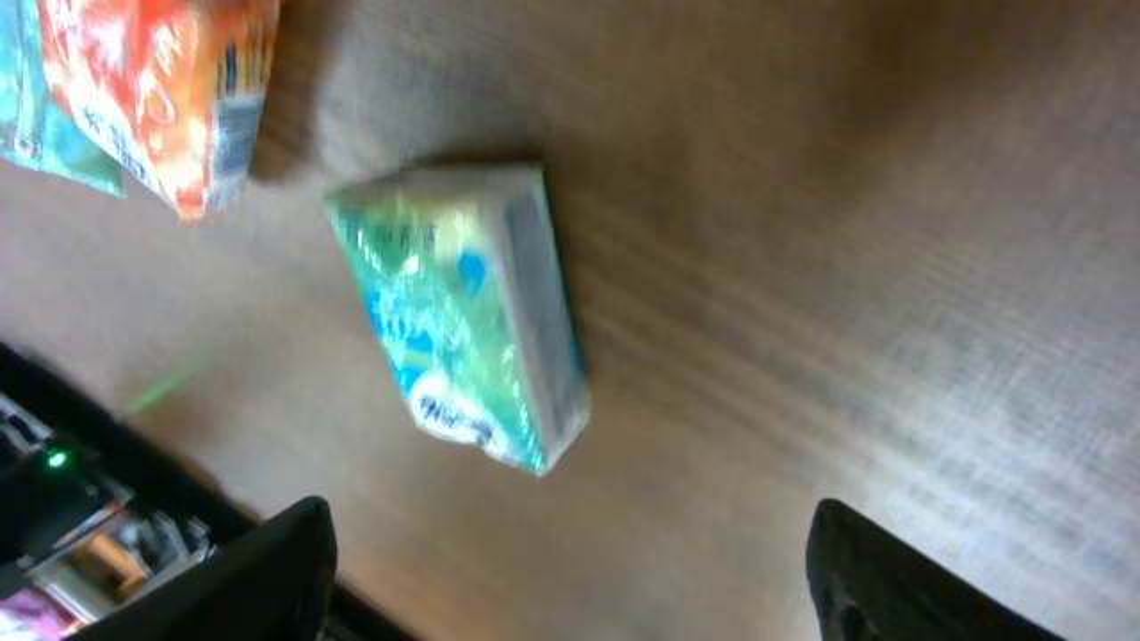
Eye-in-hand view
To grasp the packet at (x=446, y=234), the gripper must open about 4.9 cm.
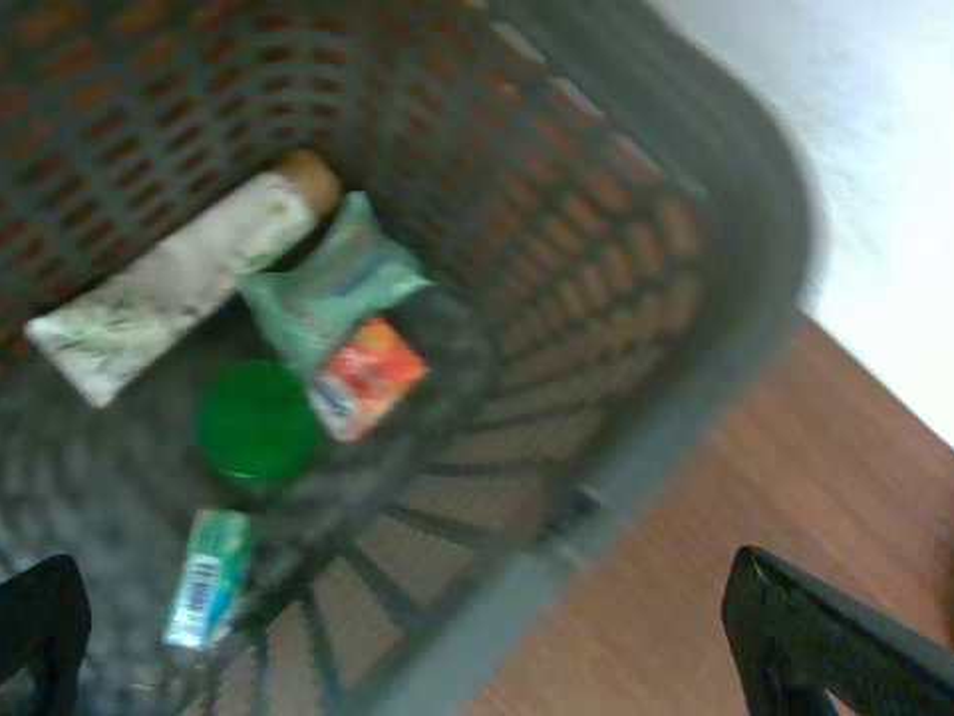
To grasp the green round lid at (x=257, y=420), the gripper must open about 6.5 cm.
